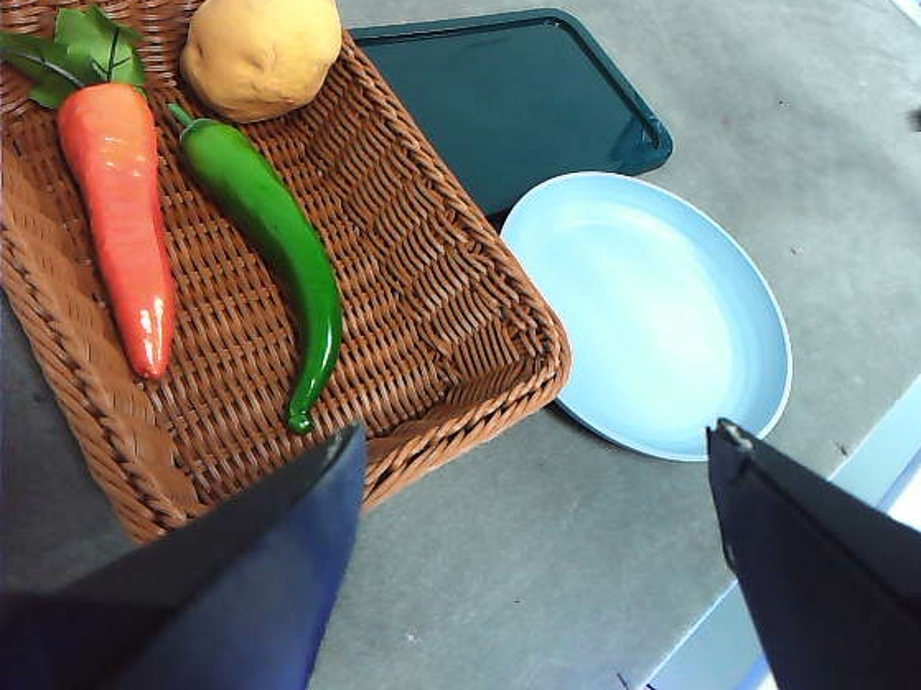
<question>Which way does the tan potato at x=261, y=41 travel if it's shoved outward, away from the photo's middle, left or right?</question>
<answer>Left.</answer>
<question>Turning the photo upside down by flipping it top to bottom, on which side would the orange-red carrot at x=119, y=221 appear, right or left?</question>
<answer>Left.</answer>
